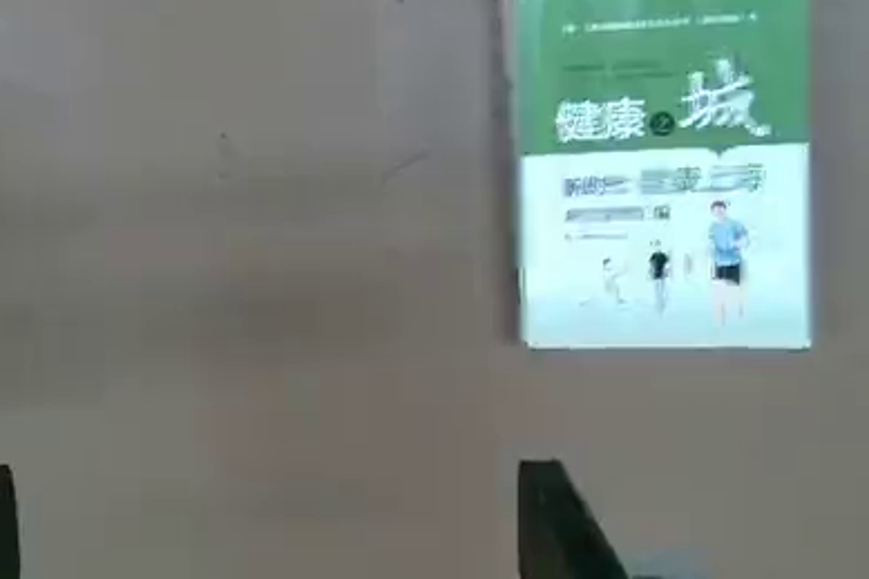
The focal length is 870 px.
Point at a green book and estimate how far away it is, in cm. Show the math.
Position in the image: (662, 153)
Edge pixels: (513, 156), (810, 154)
Apparent size = sqrt((810 - 513)^2 + (156 - 154)^2) = 297 px
True size: about 17.8 cm
Depth = focal length * true size / apparent size = 870 * 17.8 / 297 = 52.1 cm
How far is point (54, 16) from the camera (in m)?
0.630
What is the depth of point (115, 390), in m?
0.656
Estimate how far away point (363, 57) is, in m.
0.601
